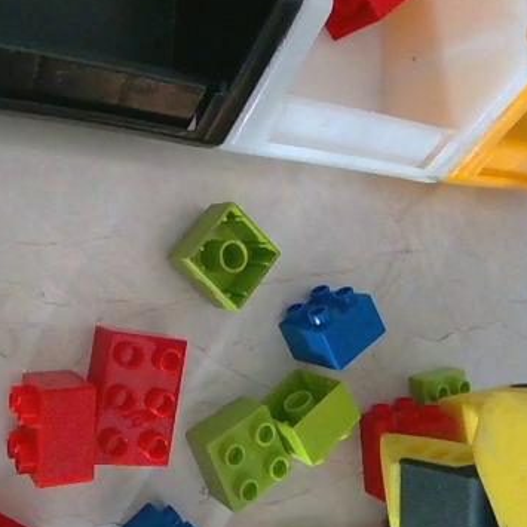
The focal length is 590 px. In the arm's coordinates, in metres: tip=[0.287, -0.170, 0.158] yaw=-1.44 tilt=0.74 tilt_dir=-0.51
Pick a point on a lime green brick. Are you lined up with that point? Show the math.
Lime green brick: pixel (224, 254)
Where the gripper would land if lowered straight down: (1, 341)
Error right in the image ≈ 0.087 m
Error up in the image ≈ 0.032 m
Image right, in the arm's axes = (cos(yaw), sin(yaw)) = (cos(-1.44), sin(-1.44)) = (0.130, -0.991)
Image up, in the arm's axes = (-sin(yaw), cos(yaw)) = (0.991, 0.130)
Move = error right · image right + error up · image up = 0.087 · (0.130, -0.991) + 0.032 · (0.991, 0.130) = (0.043, -0.082) m
New position = tip + move = (0.287, -0.170) + (0.043, -0.082) = (0.330, -0.252) m
Distance to move = √(0.043² + (-0.082)²) = 0.093 m
Lined up (within 0.02 m)? 0.093 ≥ 0.02, so no
